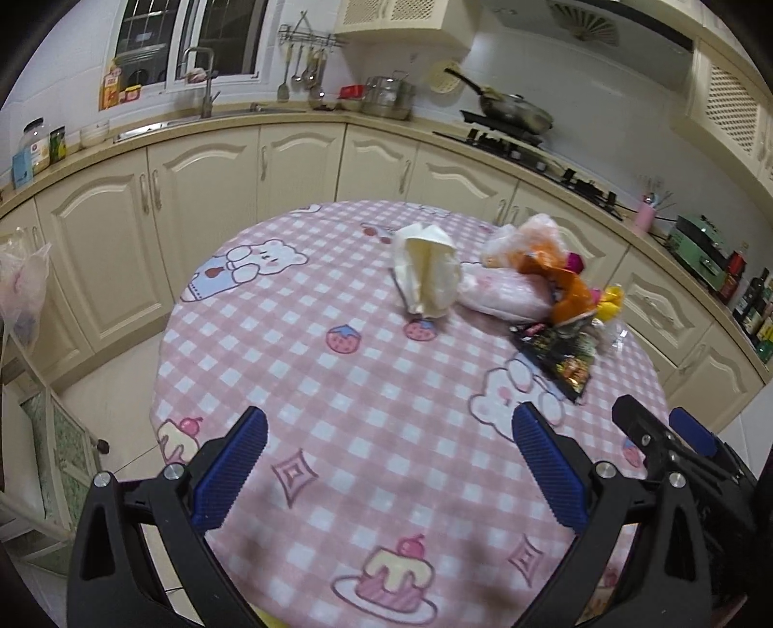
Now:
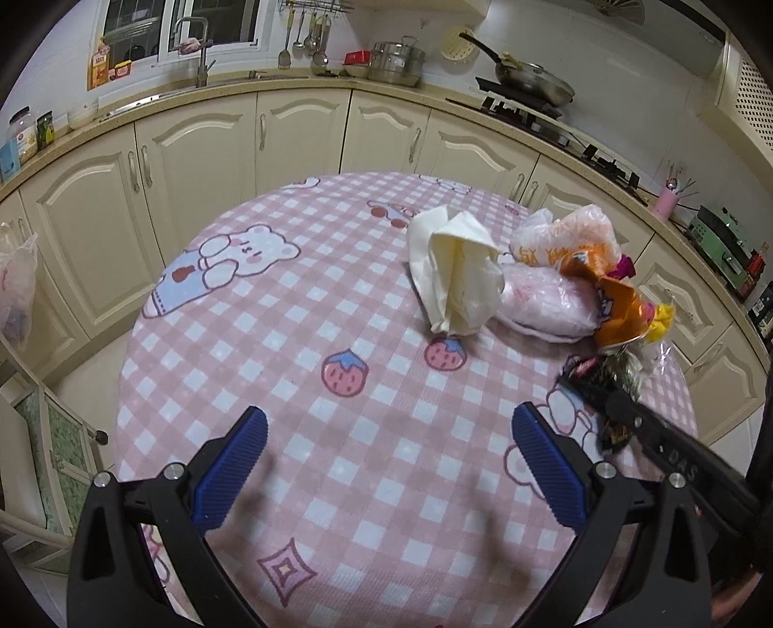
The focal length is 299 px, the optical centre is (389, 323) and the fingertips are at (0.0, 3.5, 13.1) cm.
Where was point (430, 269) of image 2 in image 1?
[408, 269]
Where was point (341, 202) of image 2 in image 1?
[339, 224]
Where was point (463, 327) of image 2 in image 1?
[434, 311]
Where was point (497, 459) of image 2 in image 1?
[463, 402]
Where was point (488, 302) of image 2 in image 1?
[450, 286]
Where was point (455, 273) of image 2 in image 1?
[426, 270]
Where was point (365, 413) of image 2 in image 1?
[358, 364]
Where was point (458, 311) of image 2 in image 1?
[430, 297]
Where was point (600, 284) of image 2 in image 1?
[553, 278]
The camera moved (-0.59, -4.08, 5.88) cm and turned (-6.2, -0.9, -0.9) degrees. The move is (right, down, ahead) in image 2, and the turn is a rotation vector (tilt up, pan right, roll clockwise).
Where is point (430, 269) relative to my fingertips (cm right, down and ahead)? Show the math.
Match in image 1: (408, 269)
Lens distortion: small
Corrected for the turn = (408, 269) rotated by (6.2, 0.9, 0.9) degrees = (414, 235)
Shift in y = 235 − 269 = -34 px
Pixels from centre = 235 − 323 = -88 px
Depth = (focal length × move down − pixels from centre × move ahead) / shift = (299 × (-4.08) − (-88) × 5.88) / (-34) = (-1219.92 − (-517.44)) / (-34) = -702.48 / (-34) = 20.7 cm
Right of the camera = (x − centre x) × depth / focal length = (430 − 389) × 20.7 / 299 = 2.8 cm
Down from the camera = (y − centre y) × depth / focal length = (269 − 323) × 20.7 / 299 = -3.7 cm
Offset = (right, down, depth) − fingertips = (2.8, -3.7, 20.7) − (0.0, 3.5, 13.1) = (2.8, -7.2, 7.6) cm
Is that point where the fingertips would close? no
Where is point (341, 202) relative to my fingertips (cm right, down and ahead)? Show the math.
Match in image 1: (339, 224)
Lens distortion: too large to triangulate
Estimated depth ≈ 28.8 cm
Right of the camera ≈ -5.0 cm
Down from the camera ≈ -12.5 cm
Offset = (right, down, depth) − fingertips = (-5.0, -12.5, 28.8) − (0.0, 3.5, 13.1) = (-5.0, -16.0, 15.7) cm
Is that point where the fingertips would close? no
